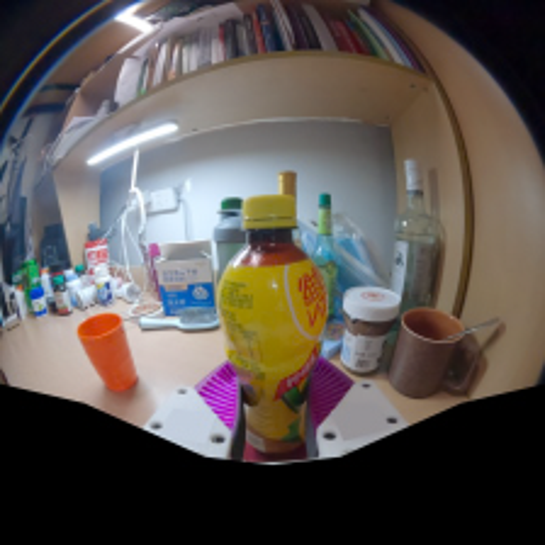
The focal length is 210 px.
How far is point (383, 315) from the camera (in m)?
0.23
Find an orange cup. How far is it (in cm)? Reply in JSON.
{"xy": [103, 336], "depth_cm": 17.3}
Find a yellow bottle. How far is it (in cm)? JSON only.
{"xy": [273, 300], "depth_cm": 8.9}
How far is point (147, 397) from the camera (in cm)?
19.7
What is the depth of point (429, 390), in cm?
17.6
